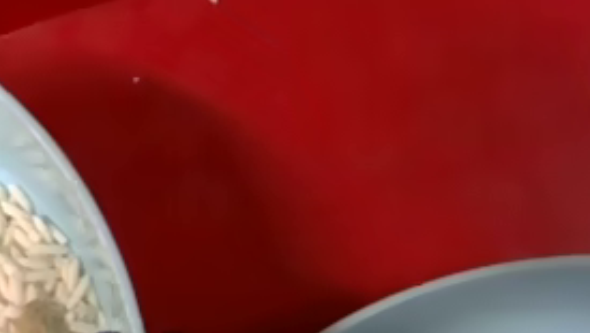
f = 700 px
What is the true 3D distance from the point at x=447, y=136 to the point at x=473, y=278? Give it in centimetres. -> 3.2 centimetres
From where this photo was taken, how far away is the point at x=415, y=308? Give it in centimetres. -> 13.6 centimetres
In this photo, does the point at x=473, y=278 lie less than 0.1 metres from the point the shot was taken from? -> no
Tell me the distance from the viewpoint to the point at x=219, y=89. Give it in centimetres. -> 15.2 centimetres
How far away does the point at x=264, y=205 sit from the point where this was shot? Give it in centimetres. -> 14.7 centimetres
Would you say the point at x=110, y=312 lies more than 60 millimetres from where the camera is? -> yes
